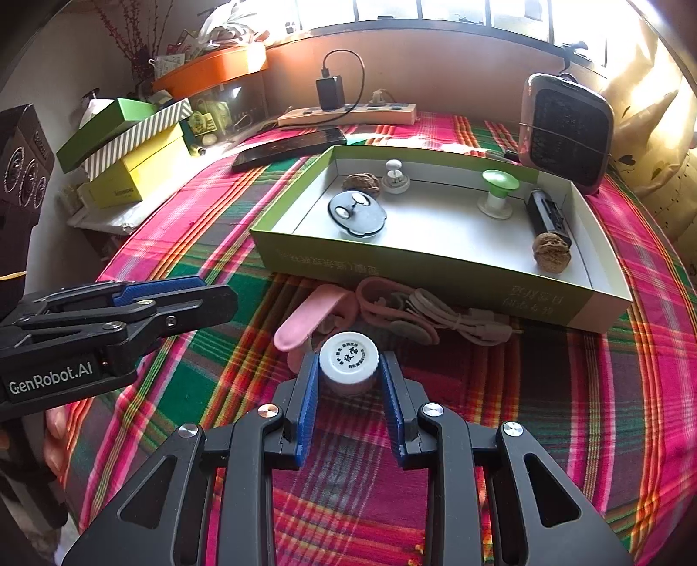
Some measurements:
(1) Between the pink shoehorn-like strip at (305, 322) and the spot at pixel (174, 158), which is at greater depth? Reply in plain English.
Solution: Of the two, the pink shoehorn-like strip at (305, 322) and the spot at pixel (174, 158), the farther is the spot at pixel (174, 158).
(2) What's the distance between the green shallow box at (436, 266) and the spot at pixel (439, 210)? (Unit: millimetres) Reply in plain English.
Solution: A string stretched from the green shallow box at (436, 266) to the spot at pixel (439, 210) would measure 99 mm.
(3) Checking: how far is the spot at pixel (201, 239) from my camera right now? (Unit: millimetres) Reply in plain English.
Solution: Along the camera's viewing axis, the spot at pixel (201, 239) is 227 mm out.
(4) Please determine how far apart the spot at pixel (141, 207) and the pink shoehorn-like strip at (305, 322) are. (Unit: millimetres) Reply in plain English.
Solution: The real-world distance between the spot at pixel (141, 207) and the pink shoehorn-like strip at (305, 322) is approximately 407 mm.
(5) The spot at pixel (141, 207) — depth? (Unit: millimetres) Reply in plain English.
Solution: The z-distance from the camera to the spot at pixel (141, 207) is 331 mm.
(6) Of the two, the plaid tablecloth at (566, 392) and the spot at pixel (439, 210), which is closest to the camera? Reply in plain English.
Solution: Between the plaid tablecloth at (566, 392) and the spot at pixel (439, 210), the one that comes first in depth is the plaid tablecloth at (566, 392).
